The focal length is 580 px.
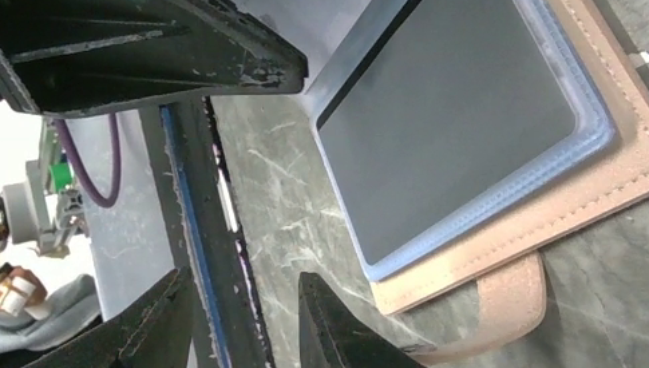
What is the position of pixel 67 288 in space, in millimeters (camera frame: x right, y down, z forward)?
(-512, 207, 1100)

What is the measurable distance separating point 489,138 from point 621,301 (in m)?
0.047

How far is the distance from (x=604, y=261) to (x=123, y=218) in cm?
47.0

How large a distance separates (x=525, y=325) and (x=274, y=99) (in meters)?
0.139

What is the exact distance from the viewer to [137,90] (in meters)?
0.171

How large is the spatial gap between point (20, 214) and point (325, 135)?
0.932m

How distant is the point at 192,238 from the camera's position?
0.353m

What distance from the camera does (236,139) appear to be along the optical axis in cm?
28.5

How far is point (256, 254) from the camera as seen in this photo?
0.287 meters

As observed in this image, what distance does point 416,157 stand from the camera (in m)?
0.172

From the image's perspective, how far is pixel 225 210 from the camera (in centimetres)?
31.0

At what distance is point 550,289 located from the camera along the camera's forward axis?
0.142 meters

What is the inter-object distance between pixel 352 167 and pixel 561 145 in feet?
0.258

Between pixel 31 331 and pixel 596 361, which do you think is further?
pixel 31 331

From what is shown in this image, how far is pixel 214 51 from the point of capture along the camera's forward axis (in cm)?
15.9

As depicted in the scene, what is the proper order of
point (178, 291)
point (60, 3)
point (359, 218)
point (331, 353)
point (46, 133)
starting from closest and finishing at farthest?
point (331, 353) → point (178, 291) → point (60, 3) → point (359, 218) → point (46, 133)

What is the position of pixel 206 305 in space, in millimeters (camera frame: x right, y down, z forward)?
(-73, 75, 349)

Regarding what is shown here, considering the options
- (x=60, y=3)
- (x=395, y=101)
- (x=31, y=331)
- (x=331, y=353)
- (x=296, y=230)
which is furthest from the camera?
(x=31, y=331)

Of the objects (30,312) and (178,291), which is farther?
(30,312)

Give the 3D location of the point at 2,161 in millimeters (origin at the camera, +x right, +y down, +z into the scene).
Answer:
(-1386, -100, 2366)

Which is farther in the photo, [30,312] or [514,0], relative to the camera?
[30,312]

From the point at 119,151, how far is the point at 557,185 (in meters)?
0.411

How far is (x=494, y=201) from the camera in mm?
150
